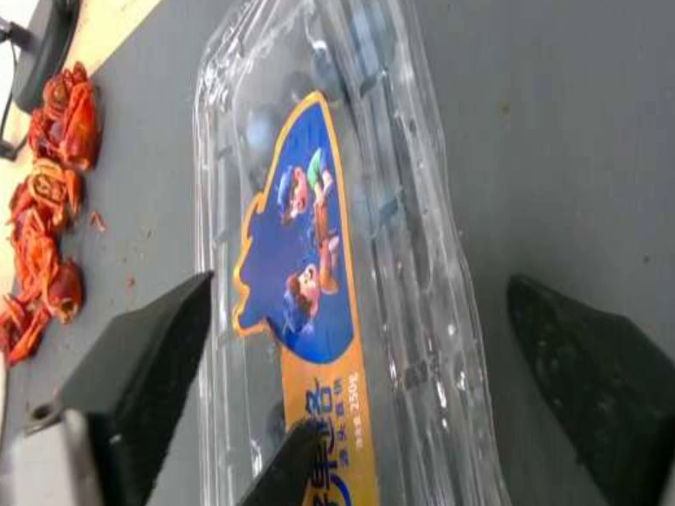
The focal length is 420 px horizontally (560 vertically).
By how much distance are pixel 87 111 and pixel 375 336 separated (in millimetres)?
346

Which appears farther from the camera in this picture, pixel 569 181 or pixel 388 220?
pixel 388 220

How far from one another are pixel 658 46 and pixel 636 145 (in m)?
0.02

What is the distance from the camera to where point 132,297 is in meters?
0.27

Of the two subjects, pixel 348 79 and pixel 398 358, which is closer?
pixel 398 358

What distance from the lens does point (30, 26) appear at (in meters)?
0.59

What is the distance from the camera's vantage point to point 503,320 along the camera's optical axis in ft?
0.41

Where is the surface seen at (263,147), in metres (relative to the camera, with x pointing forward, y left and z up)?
(0.216, 0.038, 0.040)

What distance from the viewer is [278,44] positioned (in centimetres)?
22.9

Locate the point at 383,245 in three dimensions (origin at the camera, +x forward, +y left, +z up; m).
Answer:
(0.153, -0.016, 0.002)

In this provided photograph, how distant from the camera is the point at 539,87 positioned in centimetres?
13.5

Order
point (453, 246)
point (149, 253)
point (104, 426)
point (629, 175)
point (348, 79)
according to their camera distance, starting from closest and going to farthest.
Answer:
point (104, 426), point (629, 175), point (453, 246), point (348, 79), point (149, 253)

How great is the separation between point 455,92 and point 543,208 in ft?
0.15

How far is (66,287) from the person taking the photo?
0.31 metres

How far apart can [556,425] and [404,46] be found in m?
0.12

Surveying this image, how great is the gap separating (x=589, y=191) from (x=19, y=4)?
2.944 ft

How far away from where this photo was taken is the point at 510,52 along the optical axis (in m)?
0.14

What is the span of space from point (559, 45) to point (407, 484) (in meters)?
0.11

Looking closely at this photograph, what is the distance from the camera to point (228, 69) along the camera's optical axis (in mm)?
260

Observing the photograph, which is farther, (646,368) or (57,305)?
(57,305)

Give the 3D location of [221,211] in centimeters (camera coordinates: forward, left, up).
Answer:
(23.0, 6.4, 1.7)

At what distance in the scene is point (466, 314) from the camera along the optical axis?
0.434 feet

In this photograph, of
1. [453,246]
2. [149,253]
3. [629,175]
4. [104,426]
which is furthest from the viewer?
[149,253]
